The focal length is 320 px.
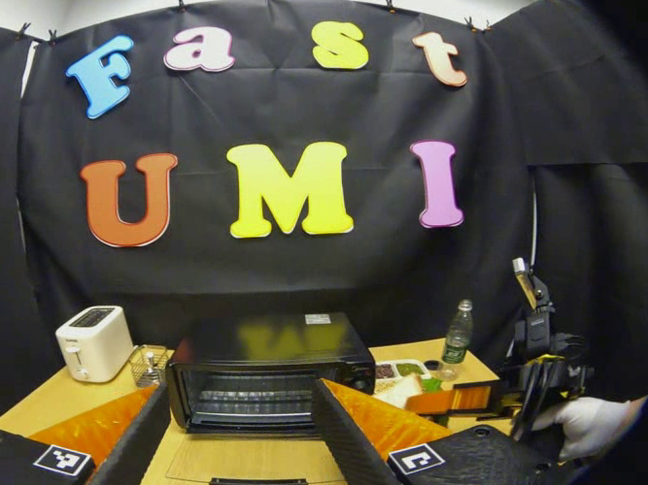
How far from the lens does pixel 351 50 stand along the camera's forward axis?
815mm

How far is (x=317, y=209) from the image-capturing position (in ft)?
2.685

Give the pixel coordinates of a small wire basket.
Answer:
(151, 364)

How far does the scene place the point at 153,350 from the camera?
607 millimetres

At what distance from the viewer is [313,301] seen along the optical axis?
2.632 feet

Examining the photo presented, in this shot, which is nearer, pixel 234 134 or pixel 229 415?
pixel 229 415

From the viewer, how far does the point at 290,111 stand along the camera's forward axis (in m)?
0.797

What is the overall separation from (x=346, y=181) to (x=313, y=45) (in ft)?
1.693

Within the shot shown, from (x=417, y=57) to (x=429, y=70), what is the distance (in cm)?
6.2

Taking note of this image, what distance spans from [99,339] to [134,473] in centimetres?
59.8

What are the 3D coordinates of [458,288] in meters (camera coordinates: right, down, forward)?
(0.423, 0.151, 0.890)

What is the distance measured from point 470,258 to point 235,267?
0.696 meters

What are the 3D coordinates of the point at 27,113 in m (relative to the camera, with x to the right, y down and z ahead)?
(-0.905, -0.518, 0.568)

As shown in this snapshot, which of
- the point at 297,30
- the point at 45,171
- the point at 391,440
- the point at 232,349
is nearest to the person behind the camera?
the point at 391,440

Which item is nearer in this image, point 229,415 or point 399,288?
point 229,415

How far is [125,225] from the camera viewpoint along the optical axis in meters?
0.713

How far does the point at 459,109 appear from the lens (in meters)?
0.819

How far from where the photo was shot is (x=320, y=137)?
2.701ft
